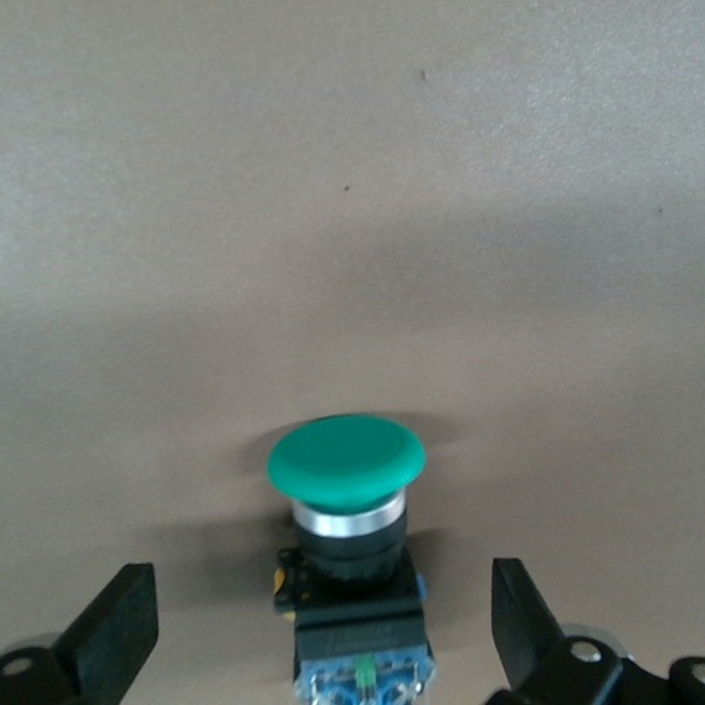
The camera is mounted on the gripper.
the green cap at (345, 467) lateral position vs fingertips	6 mm to the right
the green cap at (345, 467) above/below tool axis (wrist cam)	39 mm up
